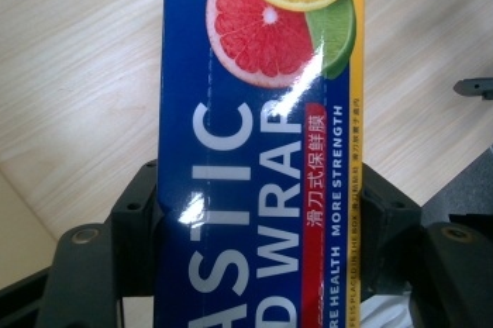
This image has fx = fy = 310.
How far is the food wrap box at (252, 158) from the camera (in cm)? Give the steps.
True span: about 5.2 cm
Edge pixels: (159, 157), (360, 160)
Span in the image = sqrt((360 - 159)^2 + (160 - 157)^2) = 201 px
Depth = focal length * true span / span in the image = 310 * 5.2 / 201 = 8.0 cm
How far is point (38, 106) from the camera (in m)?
0.227
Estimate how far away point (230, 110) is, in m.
0.078
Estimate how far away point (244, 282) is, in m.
0.076
